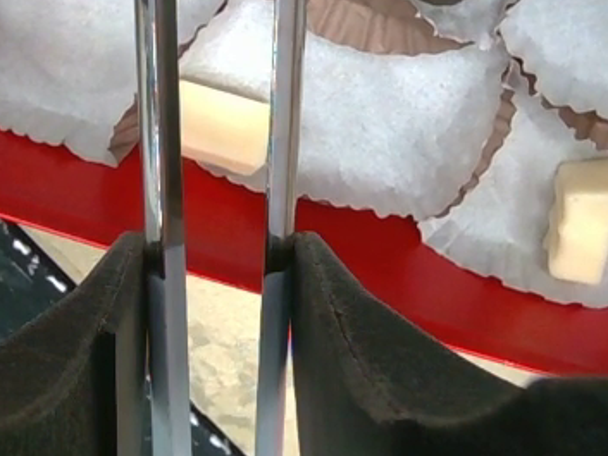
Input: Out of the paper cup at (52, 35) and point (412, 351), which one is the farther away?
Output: paper cup at (52, 35)
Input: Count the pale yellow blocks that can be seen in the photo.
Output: Two pale yellow blocks.
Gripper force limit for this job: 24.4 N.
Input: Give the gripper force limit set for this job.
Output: 24.4 N
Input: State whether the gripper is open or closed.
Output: The gripper is open, with a gap between its metal fingers.
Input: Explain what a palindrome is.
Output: A palindrome is a word or phrase that reads the same forwards and backwards, such as "level".
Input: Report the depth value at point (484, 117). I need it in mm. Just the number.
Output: 223
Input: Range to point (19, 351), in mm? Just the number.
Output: 86
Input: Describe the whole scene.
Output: A gripper with shiny metal fingers reaches over a red-edged container holding ruffled white and brown paper liners. Some pale yellow pieces sit on the liners. Below the container is a light, mottled surface, with a dark speckled area at the lower left.
